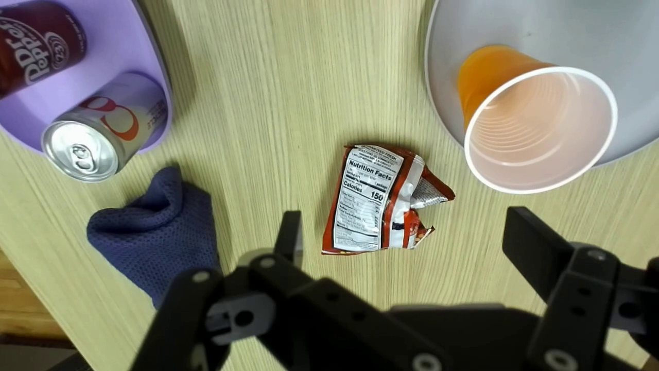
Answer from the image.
Looking through the camera, the surface at (324, 250) is about 0.417 metres away.
The range from the camera to the surface at (336, 287) is 0.097 metres.
Of the surface at (367, 55) and the surface at (190, 332), the one nearer the lens is the surface at (190, 332).
Of the surface at (123, 110) and the surface at (50, 222), the one with the larger depth is the surface at (50, 222).
The surface at (327, 204) sits 0.432 metres from the camera.
The distance of the surface at (367, 55) from the surface at (123, 110) is about 0.209 metres.
